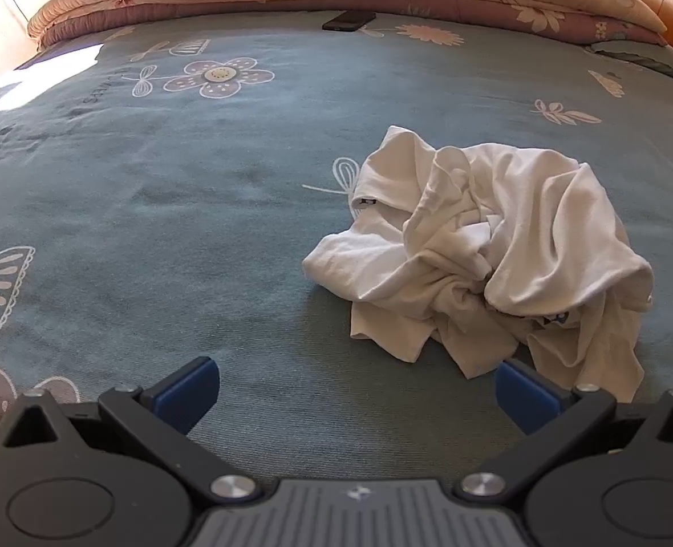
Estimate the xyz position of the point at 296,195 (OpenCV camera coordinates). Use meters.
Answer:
(-0.038, -0.073, 0.394)

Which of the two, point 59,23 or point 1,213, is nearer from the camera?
point 1,213

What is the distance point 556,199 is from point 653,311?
0.565 ft

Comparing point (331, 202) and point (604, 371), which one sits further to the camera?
point (331, 202)

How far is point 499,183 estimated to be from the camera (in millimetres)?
275

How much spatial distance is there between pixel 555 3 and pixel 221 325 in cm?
116.9

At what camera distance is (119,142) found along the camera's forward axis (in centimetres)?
47.5

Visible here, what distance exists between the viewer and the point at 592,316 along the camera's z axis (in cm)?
22.2

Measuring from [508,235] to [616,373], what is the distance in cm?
12.7

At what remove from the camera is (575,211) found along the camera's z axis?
22.9 cm

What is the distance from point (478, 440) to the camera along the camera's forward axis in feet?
0.791

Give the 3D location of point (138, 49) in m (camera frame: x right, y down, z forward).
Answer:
(-0.432, -0.473, 0.747)

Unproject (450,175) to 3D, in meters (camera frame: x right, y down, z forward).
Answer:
(0.079, -0.068, 0.282)

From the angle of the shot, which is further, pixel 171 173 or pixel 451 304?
pixel 171 173

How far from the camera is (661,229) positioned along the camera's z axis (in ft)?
1.234

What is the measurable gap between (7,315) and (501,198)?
0.416 metres

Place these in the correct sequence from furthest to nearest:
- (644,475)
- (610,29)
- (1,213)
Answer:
1. (610,29)
2. (1,213)
3. (644,475)

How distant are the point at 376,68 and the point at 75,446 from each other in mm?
685

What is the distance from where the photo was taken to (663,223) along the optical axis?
38.3cm

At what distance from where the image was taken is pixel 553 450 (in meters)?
0.067

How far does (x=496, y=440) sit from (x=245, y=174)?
0.333m

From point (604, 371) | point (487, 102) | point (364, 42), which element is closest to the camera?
point (604, 371)

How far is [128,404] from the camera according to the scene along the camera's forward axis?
0.085 metres
